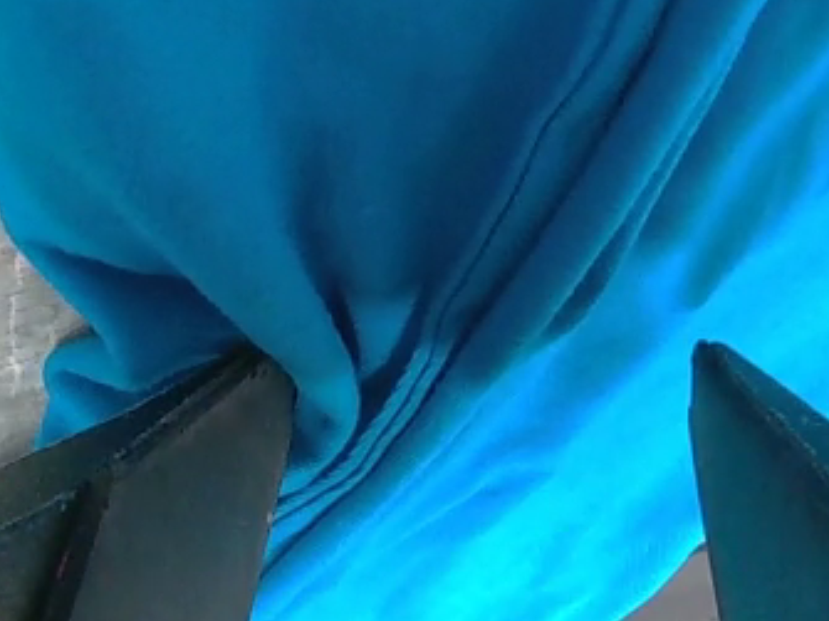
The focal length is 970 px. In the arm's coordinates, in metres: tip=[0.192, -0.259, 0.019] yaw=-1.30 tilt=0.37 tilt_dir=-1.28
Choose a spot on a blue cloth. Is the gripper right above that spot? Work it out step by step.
Blue cloth: pixel (466, 25)
Where the gripper would land: (487, 356)
Error right in the image ~ 0.001 m
Error up in the image ~ 0.058 m
Image right, in the arm's axes = (cos(yaw), sin(yaw)) = (cos(-1.30), sin(-1.30)) = (0.267, -0.964)
Image up, in the arm's axes = (-sin(yaw), cos(yaw)) = (0.964, 0.267)
Move = error right * image right + error up * image up = 0.001 * (0.267, -0.964) + 0.058 * (0.964, 0.267) = (0.056, 0.015) m
New position = tip + move = (0.192, -0.259) + (0.056, 0.015) = (0.248, -0.244) m
Distance to move = sqrt(0.056**2 + 0.015**2) = 0.058 m
Lined up (within 0.02 m)? 0.058 >= 0.02, so no
